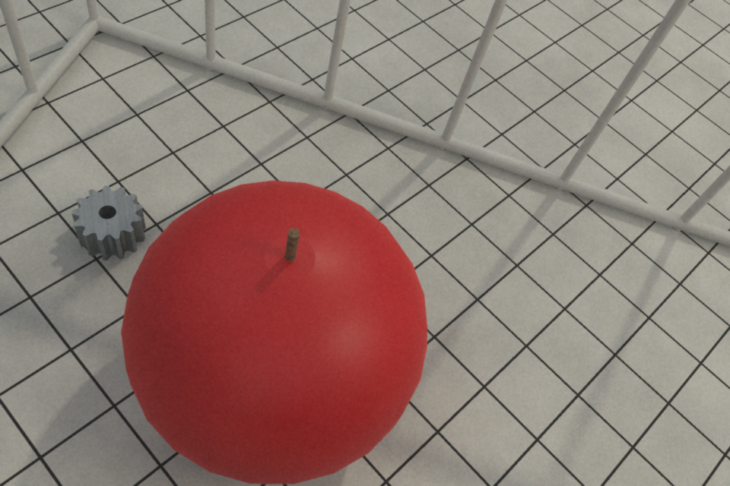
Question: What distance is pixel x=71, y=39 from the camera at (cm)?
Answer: 27.7 cm

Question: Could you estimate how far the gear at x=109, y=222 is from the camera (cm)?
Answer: 22.7 cm

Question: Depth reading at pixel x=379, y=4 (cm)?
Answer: 33.3 cm

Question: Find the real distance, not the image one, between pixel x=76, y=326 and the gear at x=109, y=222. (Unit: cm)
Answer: 3.5 cm

